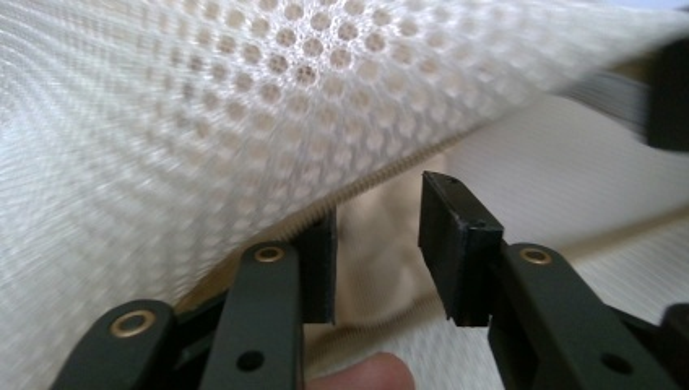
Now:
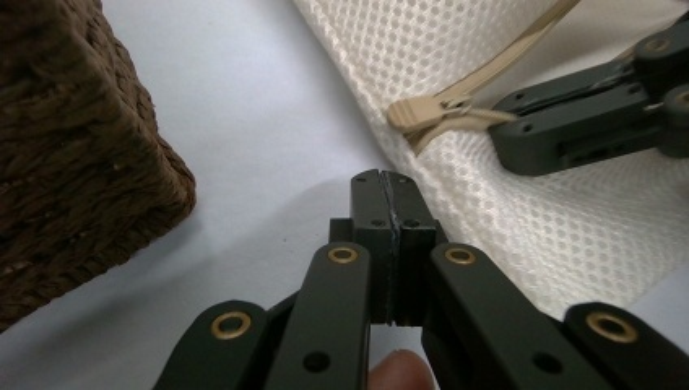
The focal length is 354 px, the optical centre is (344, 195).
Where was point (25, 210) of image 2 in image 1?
out of view
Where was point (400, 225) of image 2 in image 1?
on the gripper
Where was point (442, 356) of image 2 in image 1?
on the gripper
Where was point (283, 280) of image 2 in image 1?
out of view
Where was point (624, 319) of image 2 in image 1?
on the gripper
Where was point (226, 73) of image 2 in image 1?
out of view
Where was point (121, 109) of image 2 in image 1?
out of view
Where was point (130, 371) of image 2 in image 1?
out of view
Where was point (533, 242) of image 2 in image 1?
out of view
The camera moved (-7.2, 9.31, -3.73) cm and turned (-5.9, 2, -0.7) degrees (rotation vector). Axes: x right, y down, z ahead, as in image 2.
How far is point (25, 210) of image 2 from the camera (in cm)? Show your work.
Same point in image 1: out of view, so can't triangulate
Depth: about 6.5 cm
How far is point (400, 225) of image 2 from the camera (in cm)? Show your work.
Same point in image 1: it moves with the camera, so can't triangulate
Depth: about 7.7 cm
